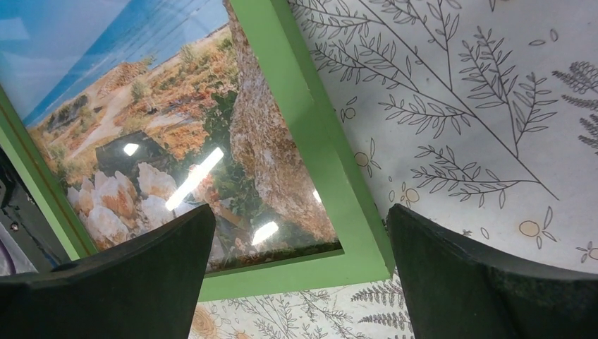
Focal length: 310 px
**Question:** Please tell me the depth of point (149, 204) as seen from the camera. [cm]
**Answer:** 26.7 cm

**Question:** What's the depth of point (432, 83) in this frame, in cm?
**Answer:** 14.4 cm

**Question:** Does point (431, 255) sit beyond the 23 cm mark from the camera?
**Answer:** No

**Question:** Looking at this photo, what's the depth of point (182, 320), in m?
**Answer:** 0.110 m

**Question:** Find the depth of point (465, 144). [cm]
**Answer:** 14.7 cm

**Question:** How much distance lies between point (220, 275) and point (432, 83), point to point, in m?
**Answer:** 0.199 m

